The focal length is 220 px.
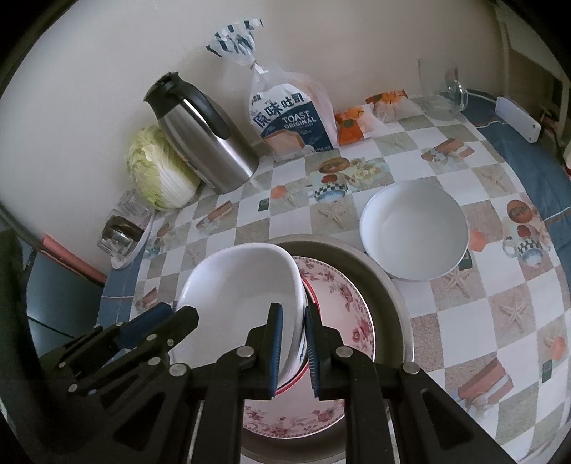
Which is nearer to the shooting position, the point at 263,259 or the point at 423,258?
the point at 263,259

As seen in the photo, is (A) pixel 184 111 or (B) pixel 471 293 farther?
(A) pixel 184 111

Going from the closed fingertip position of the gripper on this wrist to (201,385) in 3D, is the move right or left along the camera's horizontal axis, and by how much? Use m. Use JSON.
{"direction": "left", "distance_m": 0.032}

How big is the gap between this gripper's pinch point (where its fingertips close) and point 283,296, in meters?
0.025

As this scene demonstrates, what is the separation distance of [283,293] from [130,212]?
0.652m

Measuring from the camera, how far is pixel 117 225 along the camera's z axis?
456 mm

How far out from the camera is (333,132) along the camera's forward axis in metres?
0.336

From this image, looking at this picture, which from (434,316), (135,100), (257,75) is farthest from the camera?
(135,100)

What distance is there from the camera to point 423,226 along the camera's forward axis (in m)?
0.206

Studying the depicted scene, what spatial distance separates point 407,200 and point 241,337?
0.715ft

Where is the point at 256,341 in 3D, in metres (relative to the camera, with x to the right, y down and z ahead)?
(-0.014, 0.039, 0.088)

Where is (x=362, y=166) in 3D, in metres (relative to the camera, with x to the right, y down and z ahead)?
(0.115, -0.135, 0.316)

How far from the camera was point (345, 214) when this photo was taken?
289 mm

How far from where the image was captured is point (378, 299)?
6.69 inches

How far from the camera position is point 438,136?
0.279 meters

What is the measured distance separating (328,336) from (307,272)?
131 millimetres

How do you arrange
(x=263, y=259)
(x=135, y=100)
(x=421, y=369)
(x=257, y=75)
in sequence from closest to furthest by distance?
(x=421, y=369) → (x=263, y=259) → (x=257, y=75) → (x=135, y=100)

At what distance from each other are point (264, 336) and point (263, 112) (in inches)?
13.32

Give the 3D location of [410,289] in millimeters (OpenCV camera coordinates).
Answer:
(132, 41, 210)

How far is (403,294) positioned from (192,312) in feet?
0.673

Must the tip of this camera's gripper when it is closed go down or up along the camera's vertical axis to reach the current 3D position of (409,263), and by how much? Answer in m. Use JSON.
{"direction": "up", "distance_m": 0.024}

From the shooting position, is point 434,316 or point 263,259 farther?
point 434,316

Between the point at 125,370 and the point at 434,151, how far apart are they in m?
0.429

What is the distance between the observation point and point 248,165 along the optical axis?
41.7 centimetres

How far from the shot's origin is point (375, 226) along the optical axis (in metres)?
0.220

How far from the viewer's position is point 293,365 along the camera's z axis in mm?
103

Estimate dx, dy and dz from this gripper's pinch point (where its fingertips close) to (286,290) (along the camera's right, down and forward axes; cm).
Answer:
(-0.3, -0.9, 2.3)
